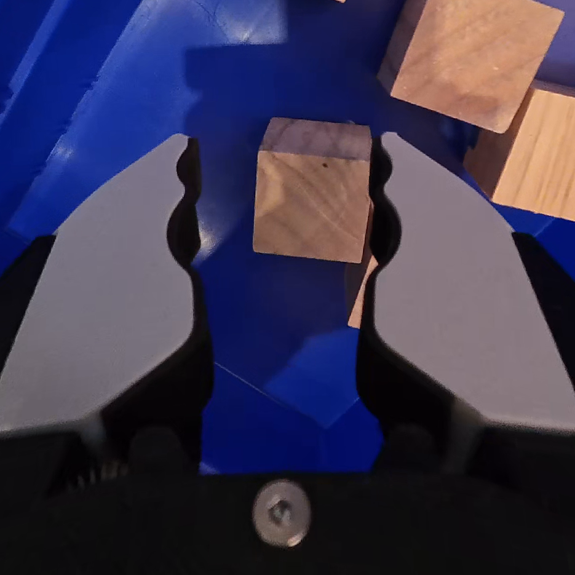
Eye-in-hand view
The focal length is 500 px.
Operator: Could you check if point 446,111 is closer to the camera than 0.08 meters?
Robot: No.
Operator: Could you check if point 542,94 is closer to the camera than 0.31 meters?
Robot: Yes.
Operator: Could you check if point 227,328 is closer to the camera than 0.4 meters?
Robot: Yes.
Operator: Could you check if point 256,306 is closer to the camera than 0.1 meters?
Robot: No.
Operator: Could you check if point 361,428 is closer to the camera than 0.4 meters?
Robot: Yes.
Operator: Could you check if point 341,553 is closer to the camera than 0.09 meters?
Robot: Yes.
